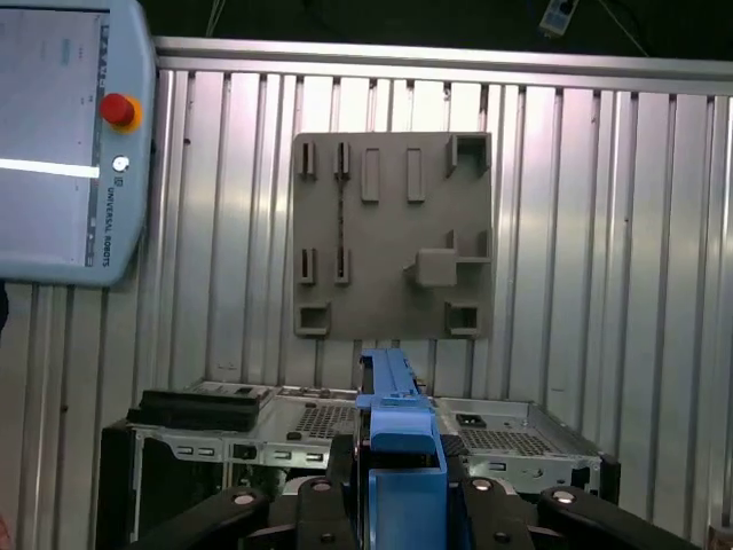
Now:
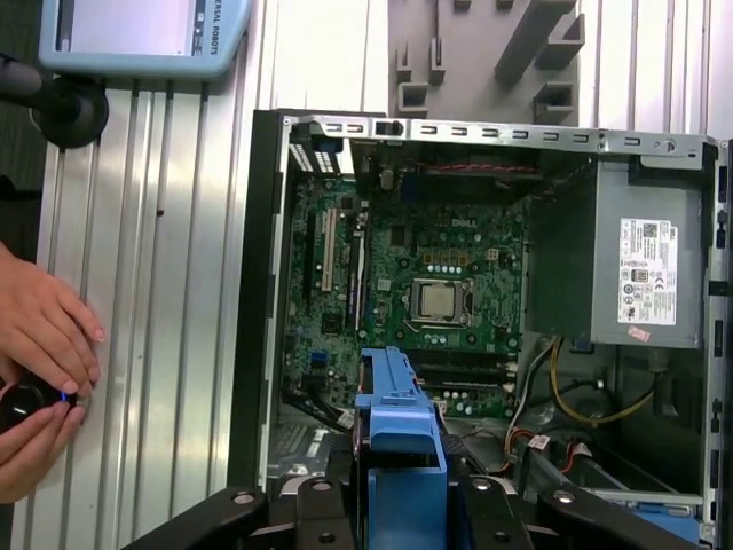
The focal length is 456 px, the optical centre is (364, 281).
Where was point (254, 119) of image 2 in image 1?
[103, 440]
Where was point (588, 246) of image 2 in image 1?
out of view
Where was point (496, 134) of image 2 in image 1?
hidden
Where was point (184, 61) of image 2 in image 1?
[78, 272]
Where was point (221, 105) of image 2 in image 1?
[123, 304]
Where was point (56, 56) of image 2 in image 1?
out of view
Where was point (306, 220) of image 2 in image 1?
hidden
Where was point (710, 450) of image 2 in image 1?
out of view
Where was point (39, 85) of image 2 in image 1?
out of view
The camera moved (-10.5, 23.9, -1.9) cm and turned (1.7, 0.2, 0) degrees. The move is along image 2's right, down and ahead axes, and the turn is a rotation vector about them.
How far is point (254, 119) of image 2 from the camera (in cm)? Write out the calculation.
Match in image 1: (103, 440)
Lens distortion: small
With the camera's turn undone = (103, 440) rotated by (-1.7, -0.2, 0) degrees = (98, 456)
Shift in y = 456 - 119 = 337 px
Pixels from centre = 456 - 281 = 175 px
Depth = (focal length · move down - pixels from centre · move ahead) / shift = (456 · 23.9 - 175 · (-1.9)) / 337 = (10898.4 - (-332.5)) / 337 = 11230.9 / 337 = 33.3 cm
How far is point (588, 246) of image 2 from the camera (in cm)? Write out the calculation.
Match in image 1: out of view, so can't triangulate
Estimated depth ≈ 34.9 cm
